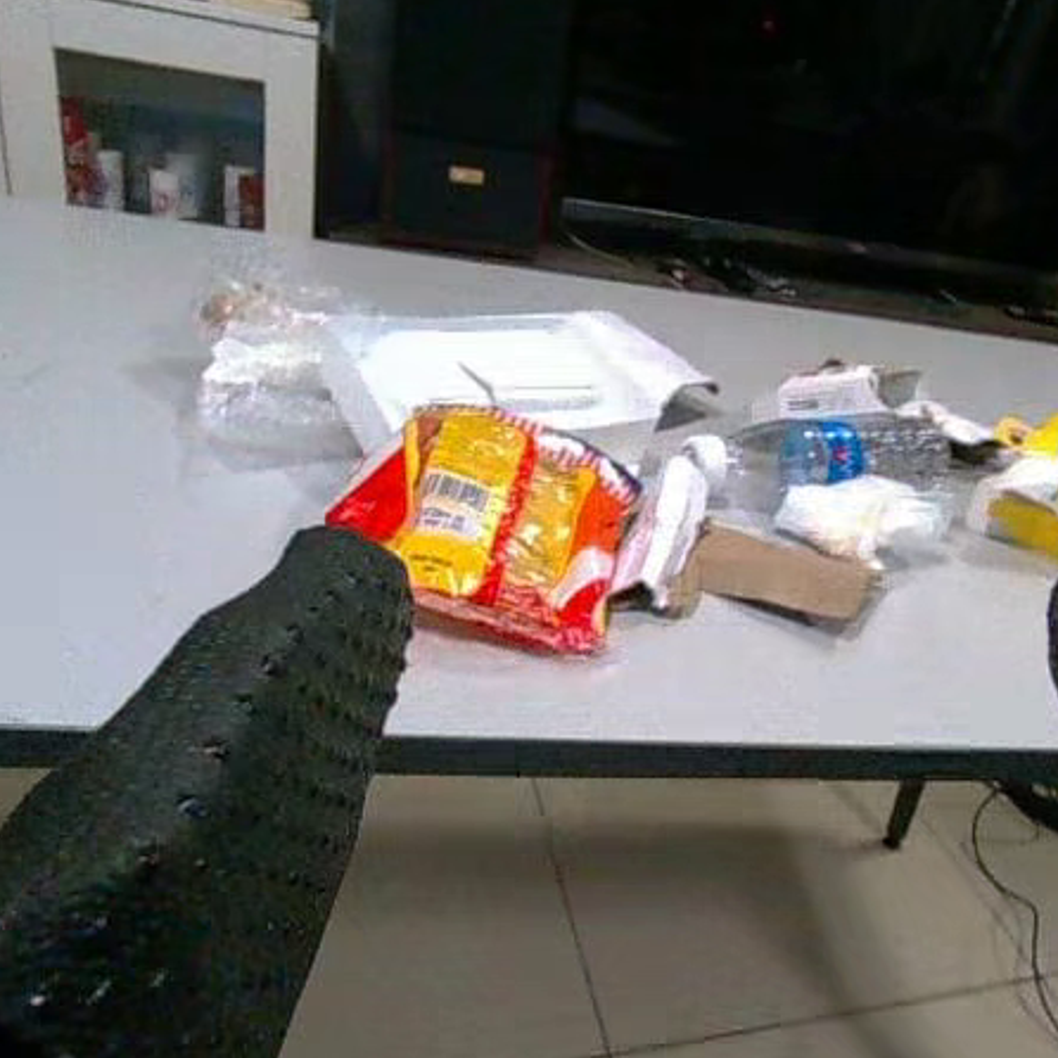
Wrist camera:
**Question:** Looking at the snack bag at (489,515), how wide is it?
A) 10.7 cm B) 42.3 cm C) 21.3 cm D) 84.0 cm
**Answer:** A) 10.7 cm

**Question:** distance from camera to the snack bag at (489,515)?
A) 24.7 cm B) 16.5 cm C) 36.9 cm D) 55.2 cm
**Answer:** C) 36.9 cm

